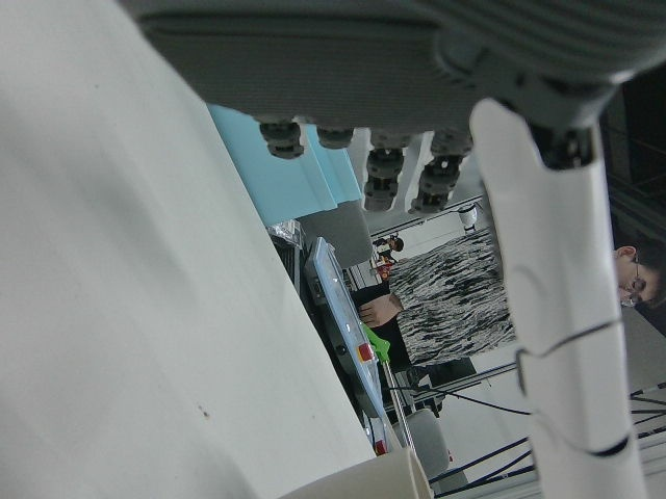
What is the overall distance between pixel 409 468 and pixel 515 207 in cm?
19.5

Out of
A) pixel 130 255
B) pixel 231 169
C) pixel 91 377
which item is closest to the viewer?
pixel 91 377

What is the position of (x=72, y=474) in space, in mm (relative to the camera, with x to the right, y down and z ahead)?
(-94, 82, 172)

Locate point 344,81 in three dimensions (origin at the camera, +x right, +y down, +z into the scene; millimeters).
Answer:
(2, -28, 82)

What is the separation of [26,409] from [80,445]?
0.03 metres

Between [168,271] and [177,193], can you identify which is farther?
[177,193]

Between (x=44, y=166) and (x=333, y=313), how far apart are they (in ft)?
1.88

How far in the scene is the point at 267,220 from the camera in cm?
56.9

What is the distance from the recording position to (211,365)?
0.31 meters

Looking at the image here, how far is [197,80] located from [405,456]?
0.22 meters

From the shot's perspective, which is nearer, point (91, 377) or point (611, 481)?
point (611, 481)

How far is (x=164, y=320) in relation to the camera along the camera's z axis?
272 millimetres

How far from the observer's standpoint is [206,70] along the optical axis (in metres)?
0.08

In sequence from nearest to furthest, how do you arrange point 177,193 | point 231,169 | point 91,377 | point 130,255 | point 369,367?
point 91,377 → point 130,255 → point 177,193 → point 231,169 → point 369,367

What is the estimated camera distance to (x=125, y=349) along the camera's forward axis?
22.8cm

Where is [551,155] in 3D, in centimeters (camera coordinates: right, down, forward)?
(3.3, -1.4, 7.3)

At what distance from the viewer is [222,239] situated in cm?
41.2

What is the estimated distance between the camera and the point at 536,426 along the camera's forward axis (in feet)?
0.33

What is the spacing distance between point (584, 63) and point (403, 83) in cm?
2.9

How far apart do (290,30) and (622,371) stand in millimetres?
84

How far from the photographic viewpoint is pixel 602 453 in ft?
0.30

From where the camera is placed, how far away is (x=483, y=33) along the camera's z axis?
6.2 cm

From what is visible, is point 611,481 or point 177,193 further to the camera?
point 177,193
